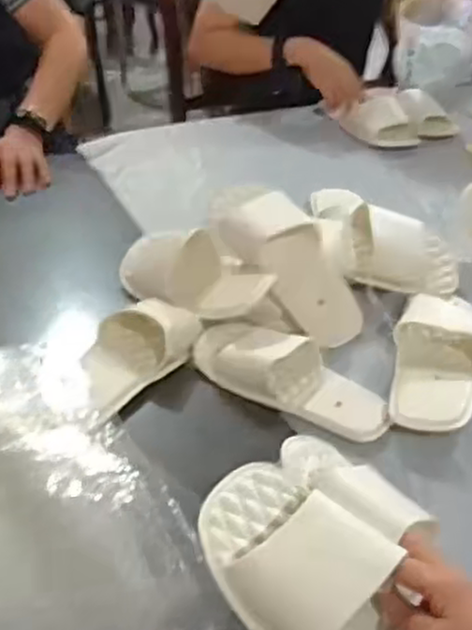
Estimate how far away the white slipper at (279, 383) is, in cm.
78.7
